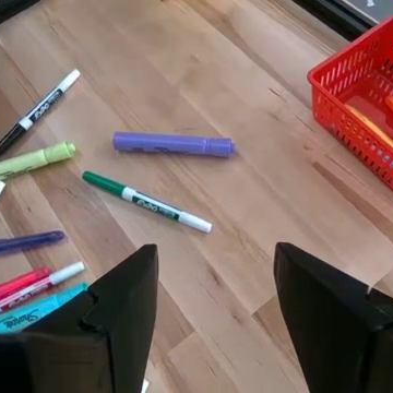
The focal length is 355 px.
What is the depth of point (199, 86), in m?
0.39
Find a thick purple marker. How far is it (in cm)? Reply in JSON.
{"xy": [175, 143], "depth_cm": 34.7}
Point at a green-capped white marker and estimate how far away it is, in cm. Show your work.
Location: (149, 202)
Opposite edges: (81, 175), (211, 227)
Apparent size = √((211 - 81)² + (227 - 175)²) = 140 px
True size ≈ 13.9 cm
Distance = focal length × true size / apparent size = 355 × 13.9 / 140 = 35.2 cm
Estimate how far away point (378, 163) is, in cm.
31.2
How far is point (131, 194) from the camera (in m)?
0.34
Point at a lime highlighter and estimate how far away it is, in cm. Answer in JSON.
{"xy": [14, 167], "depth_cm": 35.7}
